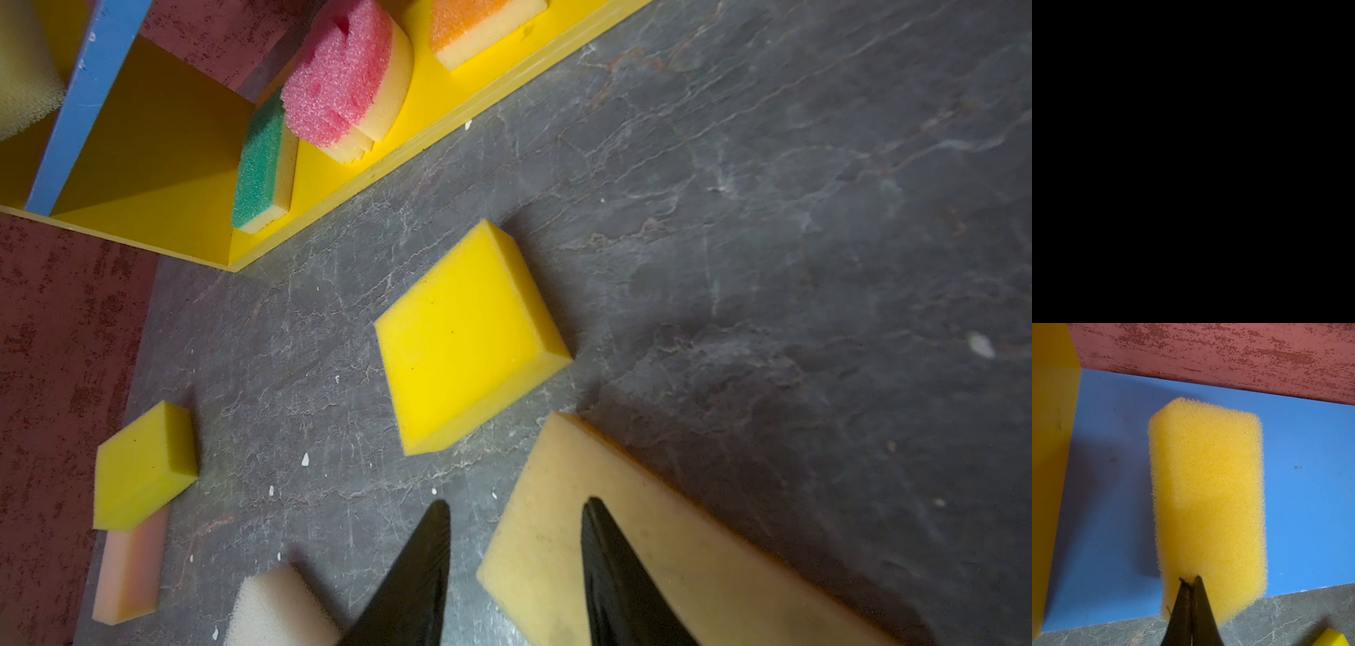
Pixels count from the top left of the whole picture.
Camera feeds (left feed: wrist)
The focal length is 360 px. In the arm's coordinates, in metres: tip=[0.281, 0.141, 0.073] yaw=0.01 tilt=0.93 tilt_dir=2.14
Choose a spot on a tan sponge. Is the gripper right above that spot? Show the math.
Tan sponge: at (669, 559)
Spot straight below the gripper: (569, 496)
Error right in the image ≈ 0.031 m
Error up in the image ≈ -0.013 m
Image right, in the arm's axes = (cos(yaw), sin(yaw)) = (cos(0.01), sin(0.01)) = (1.000, 0.010)
Image up, in the arm's axes = (-sin(yaw), cos(yaw)) = (-0.010, 1.000)
Move = error right * image right + error up * image up = 0.031 * (1.000, 0.010) + (-0.013) * (-0.010, 1.000) = (0.031, -0.013) m
Target = tip + move = (0.281, 0.141) + (0.031, -0.013) = (0.312, 0.128) m
Length of the move = sqrt(0.031^2 + (-0.013)^2) = 0.034 m
Lined up (within 0.02 m)? 0.034 >= 0.02, so no
